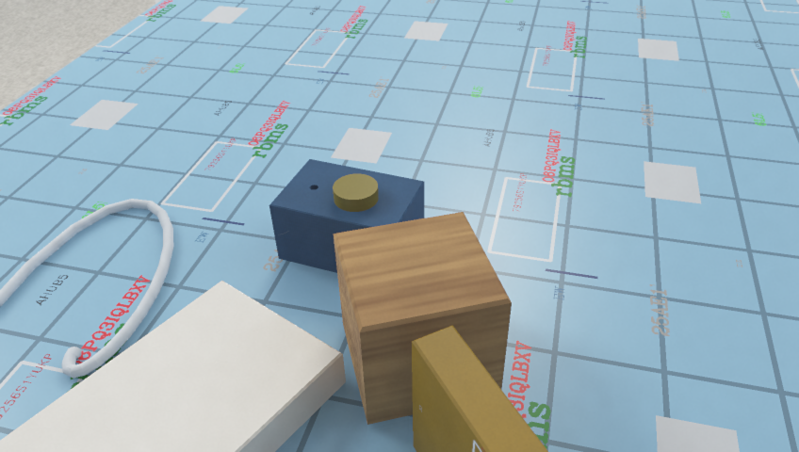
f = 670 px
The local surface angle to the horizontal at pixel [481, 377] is 0°.
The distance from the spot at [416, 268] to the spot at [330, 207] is 78 millimeters.
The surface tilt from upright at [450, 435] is 0°.
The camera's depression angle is 39°.
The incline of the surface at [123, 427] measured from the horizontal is 0°.
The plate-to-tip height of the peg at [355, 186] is 7 millimeters.
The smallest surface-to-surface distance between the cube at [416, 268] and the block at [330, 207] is 18 millimeters.
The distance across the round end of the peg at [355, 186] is 21 millimeters.
